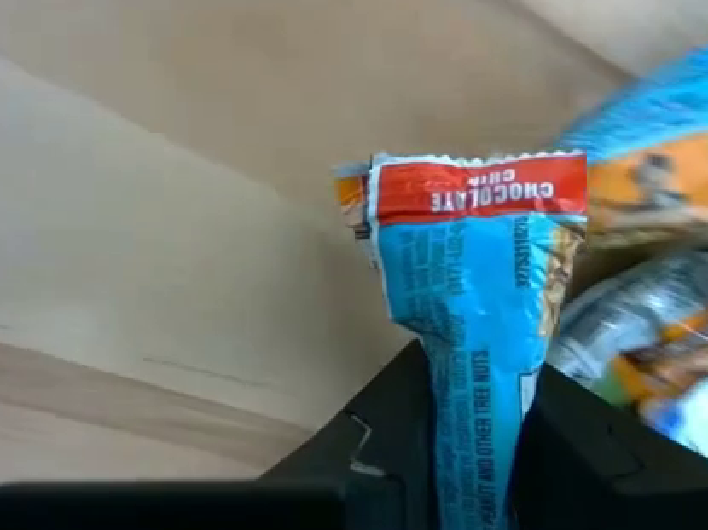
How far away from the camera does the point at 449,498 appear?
7.7cm

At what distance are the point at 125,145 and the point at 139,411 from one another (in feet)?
0.170

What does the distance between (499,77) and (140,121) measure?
0.066 meters

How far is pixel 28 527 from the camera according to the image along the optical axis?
3.8 cm

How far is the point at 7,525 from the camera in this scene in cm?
3.8

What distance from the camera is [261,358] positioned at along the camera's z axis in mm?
116

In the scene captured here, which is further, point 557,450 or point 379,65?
point 379,65

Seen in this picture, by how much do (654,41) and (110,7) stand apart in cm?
10.5

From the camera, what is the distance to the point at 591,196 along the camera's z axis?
85mm

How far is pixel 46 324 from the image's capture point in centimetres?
10.2

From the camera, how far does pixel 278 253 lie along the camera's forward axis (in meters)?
0.108

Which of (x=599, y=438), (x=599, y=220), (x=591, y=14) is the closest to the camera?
(x=599, y=438)

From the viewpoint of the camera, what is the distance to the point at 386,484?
55 mm

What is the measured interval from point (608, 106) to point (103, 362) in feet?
0.337

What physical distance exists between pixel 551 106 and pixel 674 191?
0.116ft

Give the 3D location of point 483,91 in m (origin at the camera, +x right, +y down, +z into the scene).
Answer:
(0.026, -0.034, 0.107)

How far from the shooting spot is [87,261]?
0.100m

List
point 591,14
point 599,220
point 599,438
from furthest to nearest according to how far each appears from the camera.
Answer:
point 591,14
point 599,220
point 599,438

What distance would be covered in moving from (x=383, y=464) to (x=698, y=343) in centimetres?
8.1

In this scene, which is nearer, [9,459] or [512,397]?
[512,397]

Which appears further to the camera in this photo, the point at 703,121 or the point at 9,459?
the point at 9,459

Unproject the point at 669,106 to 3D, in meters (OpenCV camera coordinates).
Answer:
(0.054, -0.027, 0.089)

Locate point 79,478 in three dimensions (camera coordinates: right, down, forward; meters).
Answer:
(-0.054, 0.042, 0.115)
